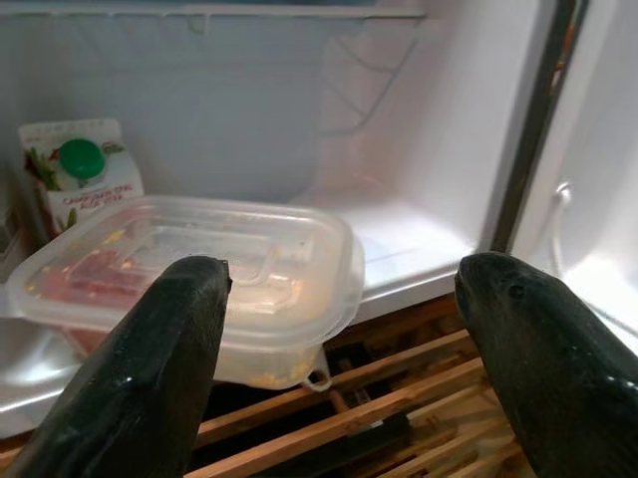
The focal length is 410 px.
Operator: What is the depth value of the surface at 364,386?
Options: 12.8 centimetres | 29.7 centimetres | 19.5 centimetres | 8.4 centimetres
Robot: 29.7 centimetres
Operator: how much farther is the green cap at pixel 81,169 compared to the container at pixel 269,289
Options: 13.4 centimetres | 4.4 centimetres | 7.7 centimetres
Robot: 4.4 centimetres
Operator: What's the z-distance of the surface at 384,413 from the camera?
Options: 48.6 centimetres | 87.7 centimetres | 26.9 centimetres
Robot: 26.9 centimetres
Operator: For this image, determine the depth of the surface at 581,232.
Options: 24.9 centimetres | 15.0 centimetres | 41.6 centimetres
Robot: 24.9 centimetres
